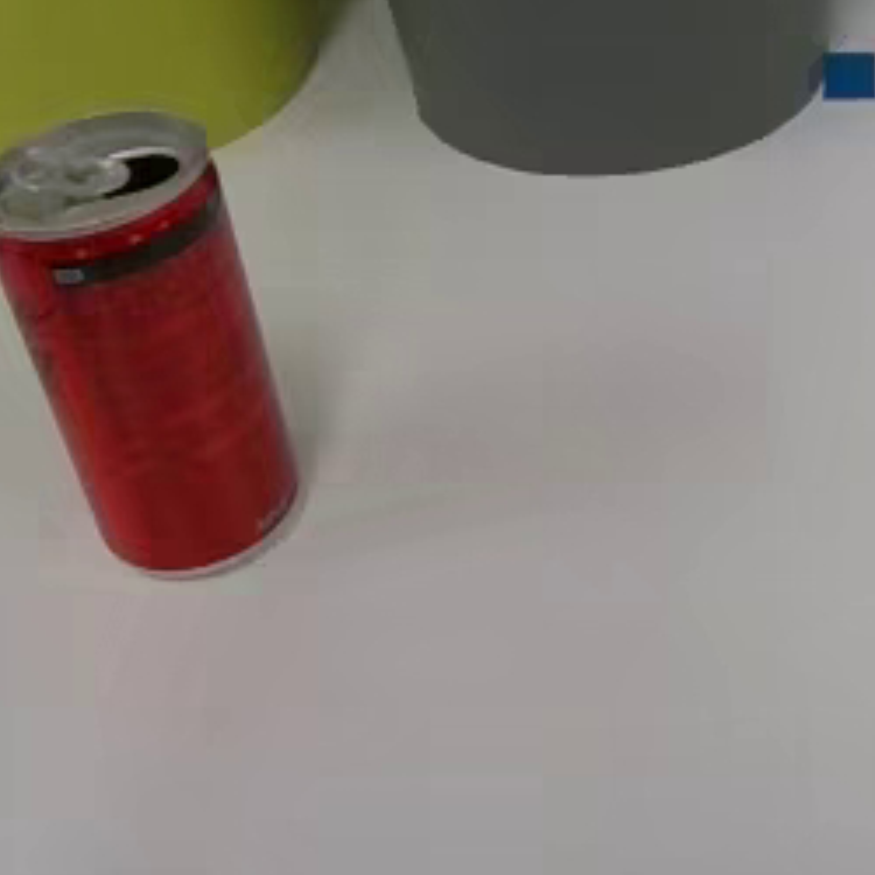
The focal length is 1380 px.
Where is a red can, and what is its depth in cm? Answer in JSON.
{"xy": [127, 278], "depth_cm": 28.6}
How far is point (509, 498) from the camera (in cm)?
34.4
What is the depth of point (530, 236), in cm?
44.4
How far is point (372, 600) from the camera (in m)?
0.323
